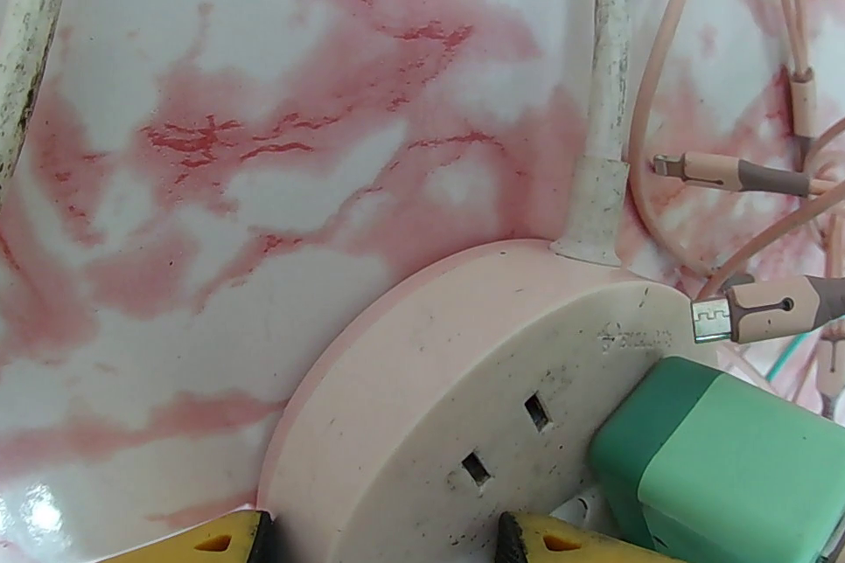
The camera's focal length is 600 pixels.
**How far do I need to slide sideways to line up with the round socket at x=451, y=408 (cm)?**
right: 1.4cm

